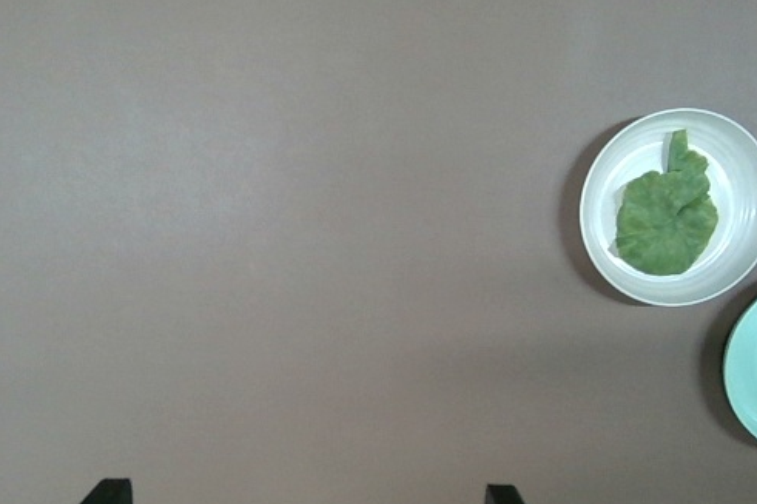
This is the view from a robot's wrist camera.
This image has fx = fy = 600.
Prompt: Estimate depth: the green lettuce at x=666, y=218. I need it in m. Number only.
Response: 0.608

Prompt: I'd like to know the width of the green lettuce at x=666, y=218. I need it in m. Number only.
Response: 0.115

